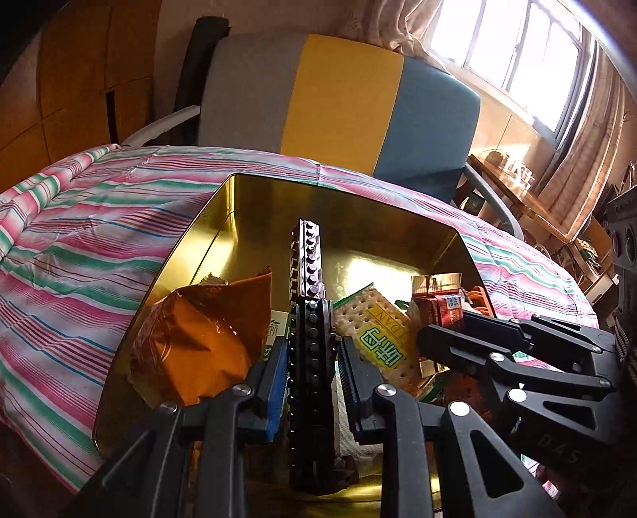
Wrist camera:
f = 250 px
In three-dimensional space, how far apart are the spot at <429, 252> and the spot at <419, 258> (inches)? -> Best guess: 0.7 inches.
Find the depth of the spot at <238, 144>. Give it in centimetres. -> The camera is 84.6 centimetres from the spot at <238, 144>.
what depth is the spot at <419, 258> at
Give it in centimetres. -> It's roughly 28.5 centimetres from the lens.
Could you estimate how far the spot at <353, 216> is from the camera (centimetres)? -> It's 26.7 centimetres away.
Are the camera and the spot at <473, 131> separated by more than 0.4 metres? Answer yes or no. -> yes
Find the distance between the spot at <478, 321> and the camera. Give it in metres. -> Depth: 0.121 metres.
